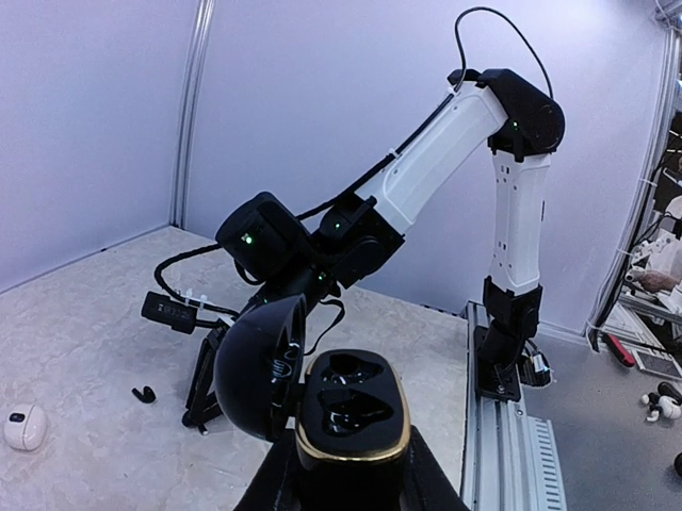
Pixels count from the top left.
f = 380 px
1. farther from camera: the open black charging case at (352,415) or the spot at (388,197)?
the spot at (388,197)
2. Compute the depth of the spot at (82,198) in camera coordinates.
60.3 centimetres
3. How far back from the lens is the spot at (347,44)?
68.0 centimetres
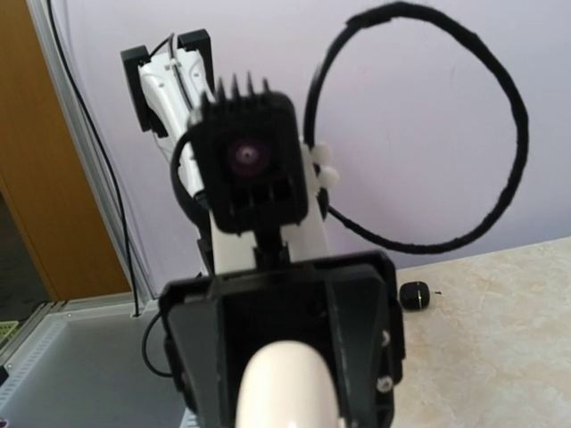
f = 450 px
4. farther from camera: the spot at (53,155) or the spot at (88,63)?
the spot at (53,155)
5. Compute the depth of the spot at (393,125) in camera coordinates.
70.8 centimetres
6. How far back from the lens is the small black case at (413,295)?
64.3 centimetres
